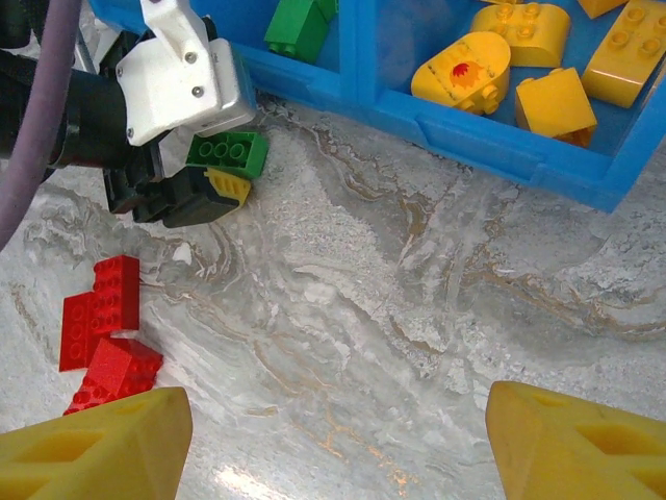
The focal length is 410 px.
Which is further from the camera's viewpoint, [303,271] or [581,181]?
[303,271]

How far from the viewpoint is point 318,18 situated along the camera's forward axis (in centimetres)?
32.2

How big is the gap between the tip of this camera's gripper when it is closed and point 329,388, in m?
0.19

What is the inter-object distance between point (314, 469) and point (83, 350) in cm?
22.0

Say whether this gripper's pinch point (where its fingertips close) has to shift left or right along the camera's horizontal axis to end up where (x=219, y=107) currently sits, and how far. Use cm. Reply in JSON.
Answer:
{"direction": "left", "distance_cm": 6.4}

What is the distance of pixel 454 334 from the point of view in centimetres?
25.1

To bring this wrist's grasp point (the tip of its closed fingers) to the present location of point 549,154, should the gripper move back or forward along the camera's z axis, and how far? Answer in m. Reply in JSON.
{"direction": "forward", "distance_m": 0.109}

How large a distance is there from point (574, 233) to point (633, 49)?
0.356 feet

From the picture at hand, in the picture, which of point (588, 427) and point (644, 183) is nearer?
point (588, 427)

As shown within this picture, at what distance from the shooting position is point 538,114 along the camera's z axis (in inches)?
8.98

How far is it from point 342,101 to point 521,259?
0.15m

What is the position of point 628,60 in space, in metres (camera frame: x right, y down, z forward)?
(0.167, -0.108, 0.229)

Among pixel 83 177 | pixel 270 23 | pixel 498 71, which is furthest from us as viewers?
pixel 83 177

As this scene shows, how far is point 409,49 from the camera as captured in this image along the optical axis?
0.25m

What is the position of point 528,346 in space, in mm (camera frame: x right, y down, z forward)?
(112, 56, 235)

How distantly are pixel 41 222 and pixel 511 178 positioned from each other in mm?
460

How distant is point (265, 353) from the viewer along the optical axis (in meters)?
0.30

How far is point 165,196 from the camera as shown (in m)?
0.27

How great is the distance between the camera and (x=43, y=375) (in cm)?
37.6

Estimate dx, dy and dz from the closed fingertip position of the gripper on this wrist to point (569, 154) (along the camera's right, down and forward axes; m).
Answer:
(0.114, -0.082, 0.104)

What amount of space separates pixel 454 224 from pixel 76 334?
1.054 feet

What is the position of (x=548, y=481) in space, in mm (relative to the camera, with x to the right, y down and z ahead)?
(37, 39, 69)

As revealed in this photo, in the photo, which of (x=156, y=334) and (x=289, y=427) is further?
(x=156, y=334)

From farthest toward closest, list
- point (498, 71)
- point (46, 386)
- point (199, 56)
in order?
point (46, 386) → point (498, 71) → point (199, 56)

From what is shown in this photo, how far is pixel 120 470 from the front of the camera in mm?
66

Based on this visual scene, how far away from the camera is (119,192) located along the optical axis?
0.27 metres

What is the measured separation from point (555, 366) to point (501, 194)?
0.354 feet
